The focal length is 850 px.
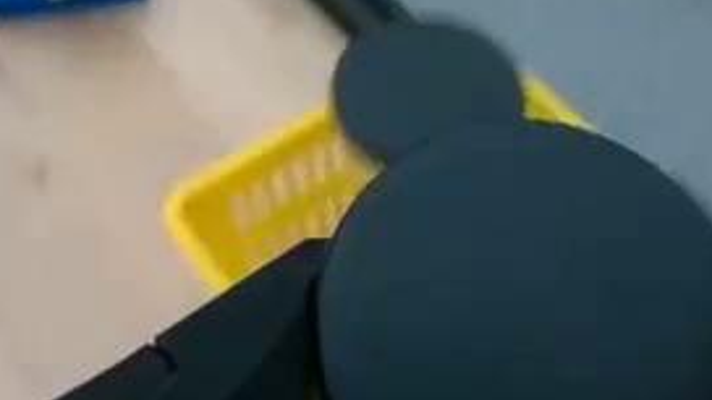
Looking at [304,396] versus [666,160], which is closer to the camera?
[304,396]

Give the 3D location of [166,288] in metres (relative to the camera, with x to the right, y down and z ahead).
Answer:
(-0.060, 0.028, 0.283)

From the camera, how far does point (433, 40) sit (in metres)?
0.20

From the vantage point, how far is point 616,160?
0.10 meters

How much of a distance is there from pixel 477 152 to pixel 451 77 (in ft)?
0.35

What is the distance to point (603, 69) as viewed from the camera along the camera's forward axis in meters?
1.38

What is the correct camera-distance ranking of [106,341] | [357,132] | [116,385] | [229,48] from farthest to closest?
[229,48]
[106,341]
[357,132]
[116,385]

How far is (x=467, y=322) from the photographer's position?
9.0 cm

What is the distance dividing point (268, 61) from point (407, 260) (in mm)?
250

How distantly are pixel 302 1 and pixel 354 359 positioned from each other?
27.7 cm

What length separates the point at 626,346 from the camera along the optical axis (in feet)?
0.29

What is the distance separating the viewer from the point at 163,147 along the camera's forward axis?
311 mm

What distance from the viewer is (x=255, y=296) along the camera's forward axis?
88mm

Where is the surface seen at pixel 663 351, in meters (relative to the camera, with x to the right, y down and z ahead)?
(0.033, 0.016, 0.088)

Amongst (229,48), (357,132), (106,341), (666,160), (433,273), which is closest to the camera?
(433,273)

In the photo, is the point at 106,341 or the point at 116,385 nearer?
the point at 116,385

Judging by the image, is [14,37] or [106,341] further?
[14,37]

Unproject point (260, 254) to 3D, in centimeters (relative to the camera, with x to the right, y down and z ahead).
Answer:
(-2.8, 1.6, 26.3)

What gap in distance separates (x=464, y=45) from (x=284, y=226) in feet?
0.30

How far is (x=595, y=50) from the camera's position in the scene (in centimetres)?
140.4

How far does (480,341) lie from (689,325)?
0.02m

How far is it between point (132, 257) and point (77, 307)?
0.02m

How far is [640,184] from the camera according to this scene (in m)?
0.09
